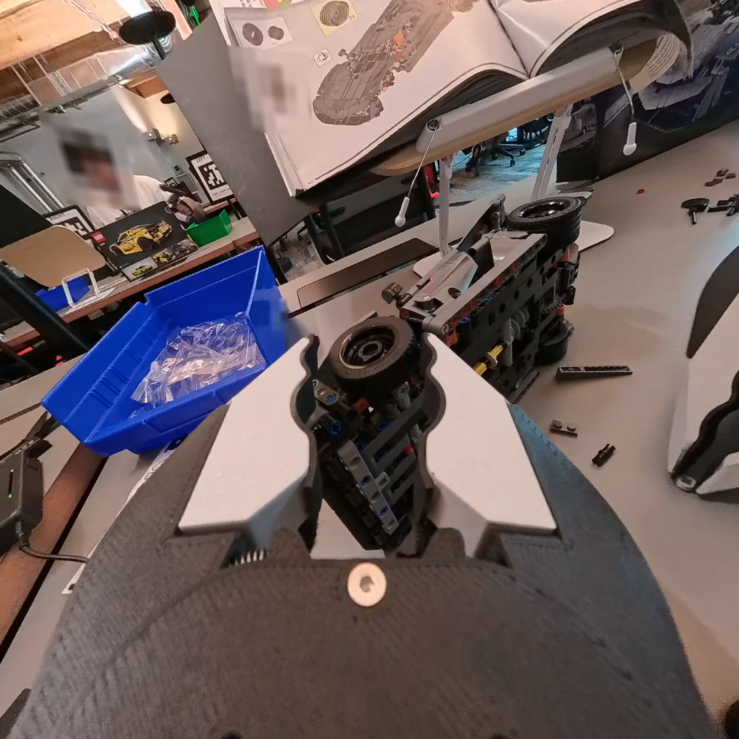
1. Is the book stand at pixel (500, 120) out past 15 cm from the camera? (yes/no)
yes
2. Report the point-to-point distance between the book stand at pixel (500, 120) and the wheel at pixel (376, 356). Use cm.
Straight line: 32.3 cm.
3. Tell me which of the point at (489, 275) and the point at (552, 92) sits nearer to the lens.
It looks like the point at (489, 275) is nearer.
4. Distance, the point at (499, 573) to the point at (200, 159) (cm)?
About 283.6 cm, straight-line.
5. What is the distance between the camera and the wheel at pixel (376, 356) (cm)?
14.2 cm from the camera.
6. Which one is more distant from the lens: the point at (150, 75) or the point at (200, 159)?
The point at (150, 75).
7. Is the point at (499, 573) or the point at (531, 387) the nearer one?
Going with the point at (499, 573).
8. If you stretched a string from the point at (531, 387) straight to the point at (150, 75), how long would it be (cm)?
754.1 cm or so.
